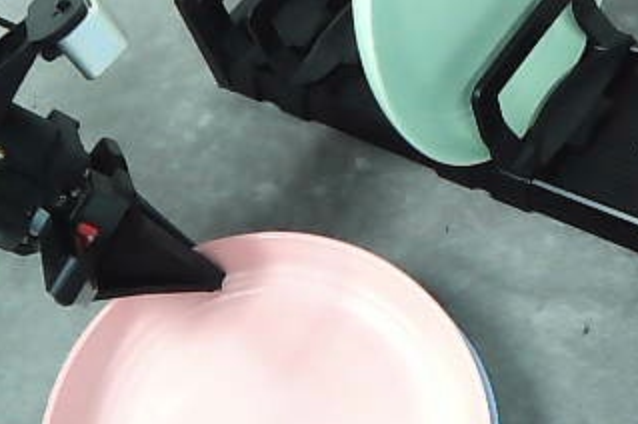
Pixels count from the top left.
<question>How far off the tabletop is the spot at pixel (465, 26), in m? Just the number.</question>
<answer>0.079</answer>
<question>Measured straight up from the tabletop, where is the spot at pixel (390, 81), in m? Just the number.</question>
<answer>0.112</answer>
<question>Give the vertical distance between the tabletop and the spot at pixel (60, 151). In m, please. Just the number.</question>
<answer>0.148</answer>
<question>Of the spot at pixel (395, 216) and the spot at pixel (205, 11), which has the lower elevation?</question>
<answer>spot at pixel (395, 216)</answer>
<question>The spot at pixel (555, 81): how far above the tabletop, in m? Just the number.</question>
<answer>0.019</answer>
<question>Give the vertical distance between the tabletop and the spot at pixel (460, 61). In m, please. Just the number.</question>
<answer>0.067</answer>
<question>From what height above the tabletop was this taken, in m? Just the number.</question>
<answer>0.408</answer>
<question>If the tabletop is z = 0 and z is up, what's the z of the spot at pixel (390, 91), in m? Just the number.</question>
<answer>0.109</answer>
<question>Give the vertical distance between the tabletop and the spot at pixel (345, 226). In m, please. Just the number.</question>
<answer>0.000</answer>
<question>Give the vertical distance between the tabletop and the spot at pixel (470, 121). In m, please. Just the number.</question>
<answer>0.045</answer>
